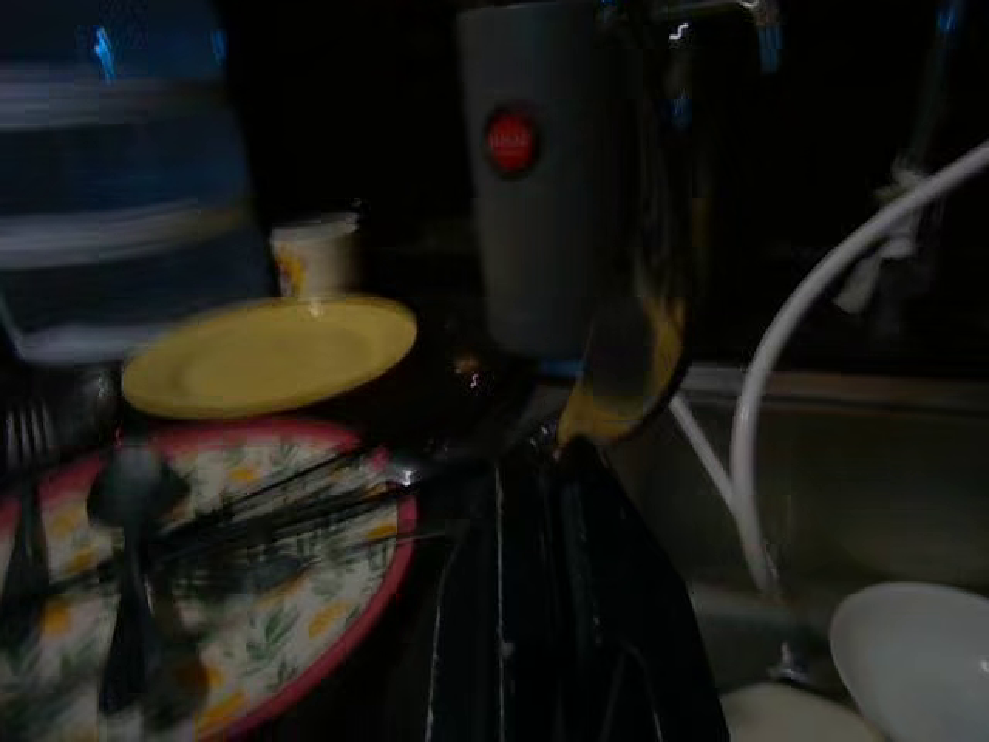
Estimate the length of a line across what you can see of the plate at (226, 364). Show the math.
Actual size ≈ 21.9 cm
Edge pixels: (123, 384), (416, 329)
Apparent size = sqrt((416 - 123)^2 + (384 - 329)^2) = 298 px
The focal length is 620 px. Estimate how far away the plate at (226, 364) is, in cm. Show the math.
Depth = focal length * actual size / apparent size = 620 * 21.9 / 298 = 45.6 cm
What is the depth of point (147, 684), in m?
0.21
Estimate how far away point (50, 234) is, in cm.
45.8
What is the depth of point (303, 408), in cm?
39.8
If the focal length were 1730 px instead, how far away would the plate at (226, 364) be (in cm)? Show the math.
Depth = focal length * actual size / apparent size = 1730 * 21.9 / 298 = 127.1 cm
